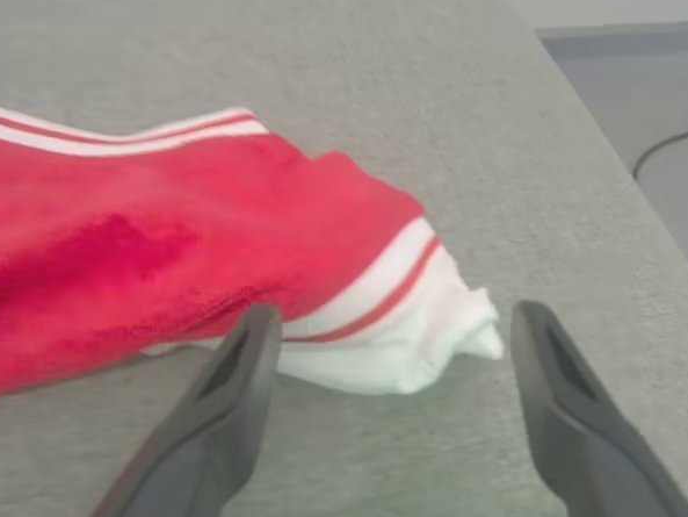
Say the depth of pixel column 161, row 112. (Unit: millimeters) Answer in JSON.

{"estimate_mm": 235}

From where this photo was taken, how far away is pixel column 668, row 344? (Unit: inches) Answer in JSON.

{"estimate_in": 8.0}

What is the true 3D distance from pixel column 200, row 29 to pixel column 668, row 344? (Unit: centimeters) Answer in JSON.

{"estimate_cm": 24.2}

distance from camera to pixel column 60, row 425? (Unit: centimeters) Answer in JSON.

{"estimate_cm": 16.7}

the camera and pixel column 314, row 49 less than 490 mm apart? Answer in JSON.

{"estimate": true}

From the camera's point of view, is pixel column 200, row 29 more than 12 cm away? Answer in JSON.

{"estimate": true}

